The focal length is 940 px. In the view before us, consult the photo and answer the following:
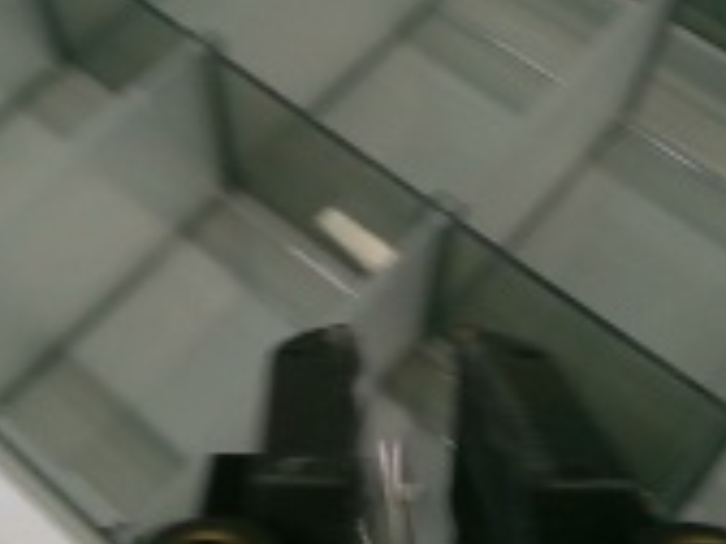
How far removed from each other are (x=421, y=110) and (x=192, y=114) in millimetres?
53

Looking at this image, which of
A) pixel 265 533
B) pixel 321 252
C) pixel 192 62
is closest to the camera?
pixel 265 533

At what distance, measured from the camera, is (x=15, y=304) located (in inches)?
5.71

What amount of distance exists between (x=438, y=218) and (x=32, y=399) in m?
0.079

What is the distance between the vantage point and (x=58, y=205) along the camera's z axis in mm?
140

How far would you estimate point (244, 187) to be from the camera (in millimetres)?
177

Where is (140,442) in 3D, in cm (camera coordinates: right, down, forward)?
(-3.8, 2.9, 15.7)

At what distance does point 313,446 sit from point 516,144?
76 mm

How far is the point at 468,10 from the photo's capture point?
199 millimetres

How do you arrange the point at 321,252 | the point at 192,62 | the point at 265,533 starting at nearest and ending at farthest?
the point at 265,533
the point at 192,62
the point at 321,252

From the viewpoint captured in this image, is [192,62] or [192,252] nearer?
[192,62]

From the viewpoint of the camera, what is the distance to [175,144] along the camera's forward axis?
15.6 cm

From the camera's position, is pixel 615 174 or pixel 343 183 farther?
pixel 615 174

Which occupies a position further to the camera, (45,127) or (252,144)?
(45,127)

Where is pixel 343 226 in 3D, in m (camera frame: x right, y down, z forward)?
(-0.004, -0.008, 0.161)

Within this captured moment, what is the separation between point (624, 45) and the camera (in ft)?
0.495

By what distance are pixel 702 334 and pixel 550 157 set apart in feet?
0.138

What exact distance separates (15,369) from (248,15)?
7.0cm

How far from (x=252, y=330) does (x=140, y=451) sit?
2.9 centimetres

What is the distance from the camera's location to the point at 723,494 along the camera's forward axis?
4.68 inches

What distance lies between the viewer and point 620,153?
0.603 feet

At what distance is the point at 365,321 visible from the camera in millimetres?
132

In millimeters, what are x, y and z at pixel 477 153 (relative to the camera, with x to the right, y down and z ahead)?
(22, -23, 185)
